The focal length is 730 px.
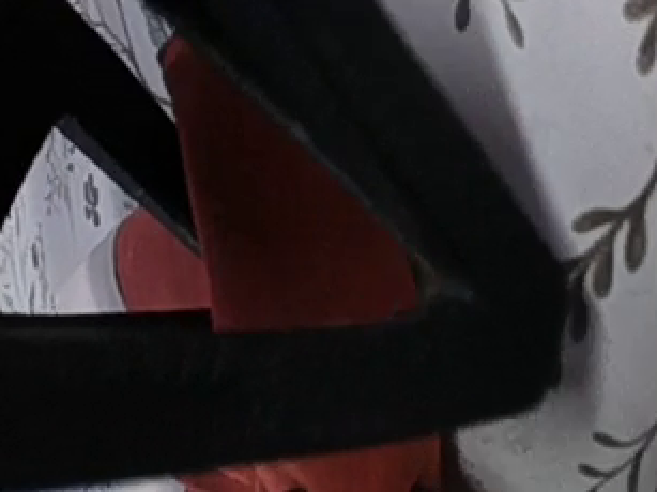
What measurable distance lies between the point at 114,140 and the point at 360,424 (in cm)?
6.8

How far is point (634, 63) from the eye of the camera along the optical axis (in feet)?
0.242

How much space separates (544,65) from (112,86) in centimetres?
6.7

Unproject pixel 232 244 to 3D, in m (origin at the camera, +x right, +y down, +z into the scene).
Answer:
(-0.013, 0.000, 0.098)

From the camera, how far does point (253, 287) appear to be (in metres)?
0.097

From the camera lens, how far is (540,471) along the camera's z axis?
0.092 m

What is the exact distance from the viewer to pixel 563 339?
0.087 meters

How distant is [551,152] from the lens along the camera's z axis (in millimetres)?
85

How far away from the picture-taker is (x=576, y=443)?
0.087 meters

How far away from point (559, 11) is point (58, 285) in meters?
0.239

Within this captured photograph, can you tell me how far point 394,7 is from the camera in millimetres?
103

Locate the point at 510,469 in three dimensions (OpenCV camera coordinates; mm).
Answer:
(25, 31, 96)

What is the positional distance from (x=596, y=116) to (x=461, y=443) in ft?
0.169

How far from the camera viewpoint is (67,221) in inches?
9.89

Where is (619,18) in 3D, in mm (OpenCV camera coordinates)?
(33, -25, 74)

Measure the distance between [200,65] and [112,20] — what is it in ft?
0.369

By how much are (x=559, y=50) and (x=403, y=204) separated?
33mm

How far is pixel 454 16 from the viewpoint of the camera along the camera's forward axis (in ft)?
0.309

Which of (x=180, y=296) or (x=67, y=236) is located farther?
(x=67, y=236)
